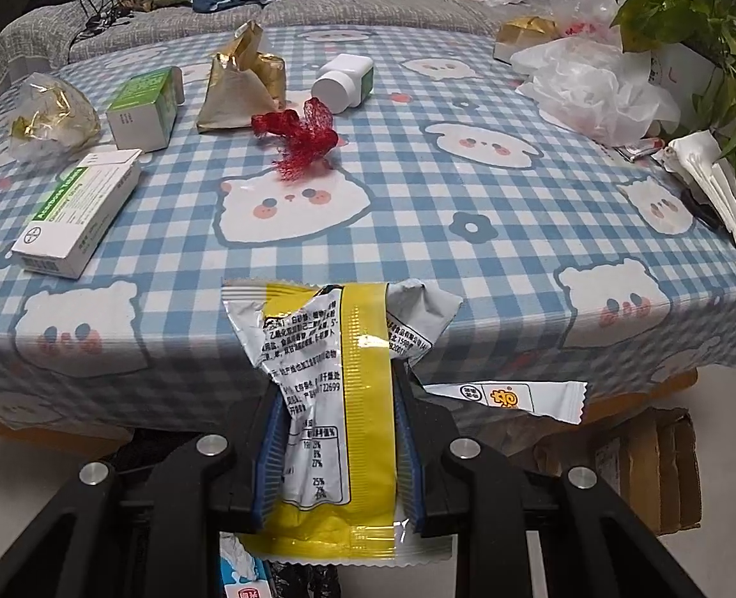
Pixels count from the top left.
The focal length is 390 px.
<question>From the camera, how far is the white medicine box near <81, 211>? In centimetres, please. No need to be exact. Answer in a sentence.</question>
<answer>The white medicine box near <81, 211> appears at a camera distance of 20 cm.</answer>
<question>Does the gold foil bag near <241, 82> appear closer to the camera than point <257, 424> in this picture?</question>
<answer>No</answer>
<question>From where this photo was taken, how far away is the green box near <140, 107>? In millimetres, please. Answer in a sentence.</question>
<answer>The z-distance from the camera to the green box near <140, 107> is 249 mm.</answer>
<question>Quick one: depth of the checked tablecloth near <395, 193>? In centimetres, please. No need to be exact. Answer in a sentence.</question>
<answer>Seen from the camera, the checked tablecloth near <395, 193> lies at a depth of 27 cm.</answer>
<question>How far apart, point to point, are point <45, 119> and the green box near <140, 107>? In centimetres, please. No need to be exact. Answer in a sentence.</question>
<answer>Measured point to point, point <45, 119> and the green box near <140, 107> are 11 cm apart.</answer>
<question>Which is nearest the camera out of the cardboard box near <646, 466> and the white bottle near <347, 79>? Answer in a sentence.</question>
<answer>Comparing the cardboard box near <646, 466> and the white bottle near <347, 79>, the smaller distance from the camera belongs to the white bottle.</answer>
